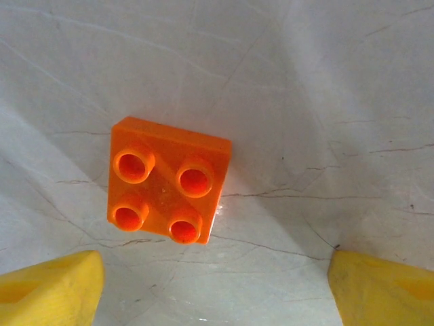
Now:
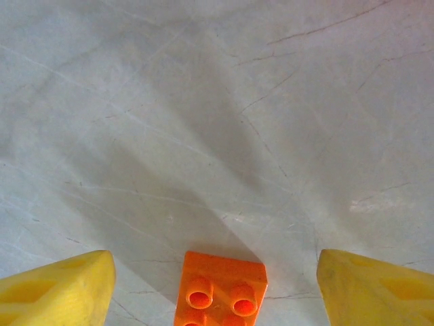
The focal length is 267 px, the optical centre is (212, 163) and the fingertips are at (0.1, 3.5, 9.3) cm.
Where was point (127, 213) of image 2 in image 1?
[43, 52]
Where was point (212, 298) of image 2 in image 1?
[151, 170]
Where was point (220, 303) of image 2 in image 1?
[164, 181]
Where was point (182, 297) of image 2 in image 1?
[112, 168]
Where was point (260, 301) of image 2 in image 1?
[221, 179]
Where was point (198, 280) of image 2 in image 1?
[132, 144]
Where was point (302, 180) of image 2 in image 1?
out of view
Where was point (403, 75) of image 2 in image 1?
out of view
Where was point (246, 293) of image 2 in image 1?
[198, 163]
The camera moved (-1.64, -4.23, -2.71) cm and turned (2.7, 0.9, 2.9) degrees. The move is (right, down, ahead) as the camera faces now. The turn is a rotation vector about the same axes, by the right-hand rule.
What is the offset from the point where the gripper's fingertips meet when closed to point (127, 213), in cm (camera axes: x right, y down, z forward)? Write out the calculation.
In image 1: (43, 52)
Lens distortion: small
Without the rotation = (43, 52) rotated by (-2.7, -0.9, -2.9) degrees = (35, 74)
Parallax in y = 74 - 213 = -139 px
Pixels from centre = 74 - 163 = -89 px
Depth = (focal length × move down - pixels from centre × move ahead) / parallax = (267 × (-4.23) - (-89) × (-2.71)) / (-139) = (-1129.41 - 241.19) / (-139) = -1370.6 / (-139) = 9.9 cm
Right of the camera = (x - centre x) × depth / focal length = (127 - 212) × 9.9 / 267 = -3.2 cm
Down from the camera = (y - centre y) × depth / focal length = (213 - 163) × 9.9 / 267 = 1.9 cm
From the fingertips = (right, down, depth) - fingertips = (-3.2, 1.9, 9.9) - (0.1, 3.5, 9.3) = (-3.3, -1.6, 0.6) cm
Is that point where the fingertips would close? maybe
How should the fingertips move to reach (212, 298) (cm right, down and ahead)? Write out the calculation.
In image 1: (151, 170)
Lens distortion: small
Without the rotation = (151, 170) rotated by (-2.7, -0.9, -2.9) degrees = (147, 186)
Parallax in y = 186 - 298 = -112 px
Pixels from centre = 186 - 163 = 23 px
Depth = (focal length × move down - pixels from centre × move ahead) / parallax = (267 × (-4.23) - 23 × (-2.71)) / (-112) = (-1129.41 - (-62.33)) / (-112) = -1067.08 / (-112) = 9.5 cm
Right of the camera = (x - centre x) × depth / focal length = (212 - 212) × 9.5 / 267 = 0.0 cm
Down from the camera = (y - centre y) × depth / focal length = (298 - 163) × 9.5 / 267 = 4.8 cm
From the fingertips = (right, down, depth) - fingertips = (0.0, 4.8, 9.5) - (0.1, 3.5, 9.3) = (-0.1, 1.3, 0.2) cm
Is that point where the fingertips would close? maybe
